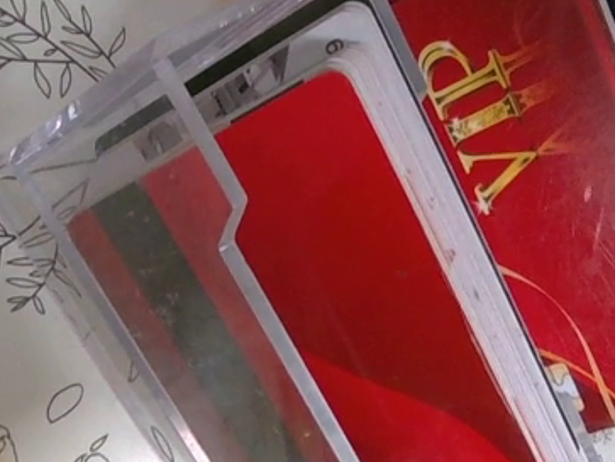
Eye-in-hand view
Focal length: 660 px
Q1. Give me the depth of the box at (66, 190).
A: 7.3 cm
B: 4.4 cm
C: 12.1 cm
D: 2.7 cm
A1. C

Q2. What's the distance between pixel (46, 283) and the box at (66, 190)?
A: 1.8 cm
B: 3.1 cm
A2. A

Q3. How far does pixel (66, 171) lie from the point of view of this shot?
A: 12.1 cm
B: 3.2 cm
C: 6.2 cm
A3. A

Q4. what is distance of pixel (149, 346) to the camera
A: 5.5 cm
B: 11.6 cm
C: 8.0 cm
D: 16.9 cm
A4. B

